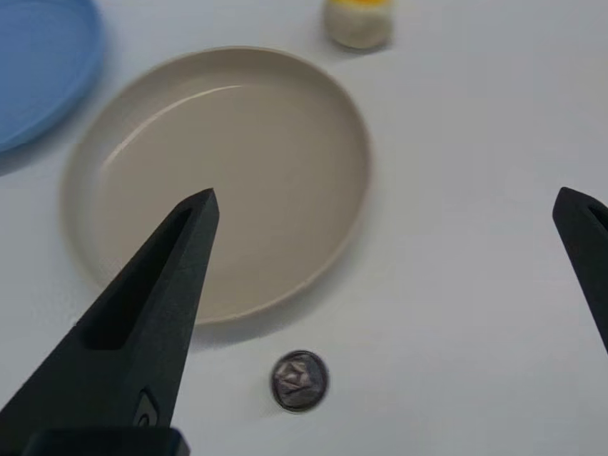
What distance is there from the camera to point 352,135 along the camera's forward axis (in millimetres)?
323

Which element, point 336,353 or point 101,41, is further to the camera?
point 101,41

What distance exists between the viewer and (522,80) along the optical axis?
34.5 cm

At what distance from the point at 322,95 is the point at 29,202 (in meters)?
0.233

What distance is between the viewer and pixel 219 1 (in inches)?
17.03

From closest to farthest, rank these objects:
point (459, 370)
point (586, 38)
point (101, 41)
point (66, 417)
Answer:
point (66, 417) → point (459, 370) → point (586, 38) → point (101, 41)

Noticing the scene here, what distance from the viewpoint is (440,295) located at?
28.6 cm

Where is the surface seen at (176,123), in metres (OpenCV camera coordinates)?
(-0.096, -0.079, 0.363)

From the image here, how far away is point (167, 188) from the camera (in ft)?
1.128

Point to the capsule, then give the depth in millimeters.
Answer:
[298, 381], 276 millimeters

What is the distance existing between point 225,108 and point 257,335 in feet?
0.579

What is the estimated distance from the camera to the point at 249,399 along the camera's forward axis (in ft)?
0.921

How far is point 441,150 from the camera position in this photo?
13.02 inches

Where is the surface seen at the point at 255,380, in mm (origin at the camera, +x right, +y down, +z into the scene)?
(-29, 92, 285)

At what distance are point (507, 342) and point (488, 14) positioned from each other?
0.281m

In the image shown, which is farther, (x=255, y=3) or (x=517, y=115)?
(x=255, y=3)

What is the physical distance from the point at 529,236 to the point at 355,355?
5.51 inches

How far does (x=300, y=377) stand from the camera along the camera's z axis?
10.87 inches
